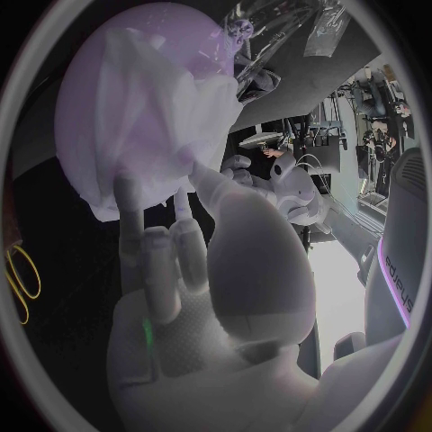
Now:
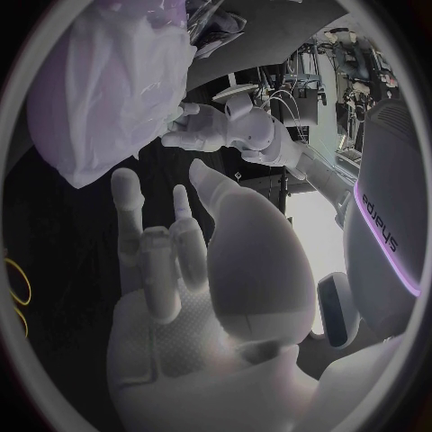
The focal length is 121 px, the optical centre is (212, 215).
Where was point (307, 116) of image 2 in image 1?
[329, 164]
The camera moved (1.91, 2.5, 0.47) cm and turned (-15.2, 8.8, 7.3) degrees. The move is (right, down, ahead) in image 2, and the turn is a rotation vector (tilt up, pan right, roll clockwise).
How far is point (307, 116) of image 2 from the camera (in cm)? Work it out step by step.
Match in image 1: (329, 164)
Lens distortion: too large to triangulate
Estimated depth ~ 84.7 cm
